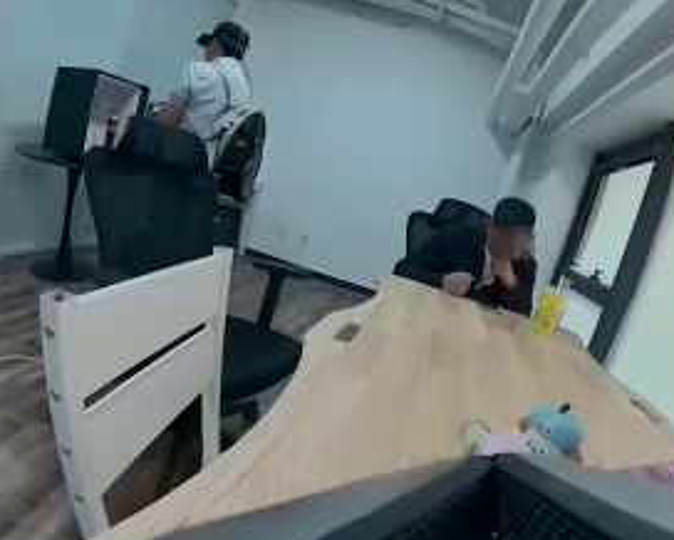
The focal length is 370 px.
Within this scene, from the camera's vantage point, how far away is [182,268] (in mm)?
551

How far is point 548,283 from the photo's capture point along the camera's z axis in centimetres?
218.1

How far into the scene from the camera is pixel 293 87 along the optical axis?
144.66 inches

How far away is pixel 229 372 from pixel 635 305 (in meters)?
1.556

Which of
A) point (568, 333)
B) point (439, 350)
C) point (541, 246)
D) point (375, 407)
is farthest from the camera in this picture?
point (541, 246)

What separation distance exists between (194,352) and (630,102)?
5.807 feet

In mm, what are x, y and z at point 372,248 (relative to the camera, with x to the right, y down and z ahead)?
(337, -203, 3656)

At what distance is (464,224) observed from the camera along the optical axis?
1497 millimetres

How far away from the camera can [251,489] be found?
0.331 meters

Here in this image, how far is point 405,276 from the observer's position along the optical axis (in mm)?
1489

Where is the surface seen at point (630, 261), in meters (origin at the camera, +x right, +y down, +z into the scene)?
(1.226, -0.035, 1.249)

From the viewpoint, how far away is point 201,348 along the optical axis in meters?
0.648

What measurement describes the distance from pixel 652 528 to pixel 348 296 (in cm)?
359.0

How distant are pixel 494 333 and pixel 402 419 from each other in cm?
60.3

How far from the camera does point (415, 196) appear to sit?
348.0 cm

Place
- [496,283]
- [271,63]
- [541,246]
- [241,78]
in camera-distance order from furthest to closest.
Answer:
[271,63]
[541,246]
[241,78]
[496,283]

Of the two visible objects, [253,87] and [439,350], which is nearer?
[439,350]

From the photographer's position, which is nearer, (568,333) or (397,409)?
(397,409)

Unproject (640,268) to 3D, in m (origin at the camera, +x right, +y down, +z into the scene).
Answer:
(1.263, -0.001, 1.223)

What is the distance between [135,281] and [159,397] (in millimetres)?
180

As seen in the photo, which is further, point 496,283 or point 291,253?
point 291,253

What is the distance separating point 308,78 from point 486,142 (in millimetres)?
1891

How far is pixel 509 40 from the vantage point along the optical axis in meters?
2.697
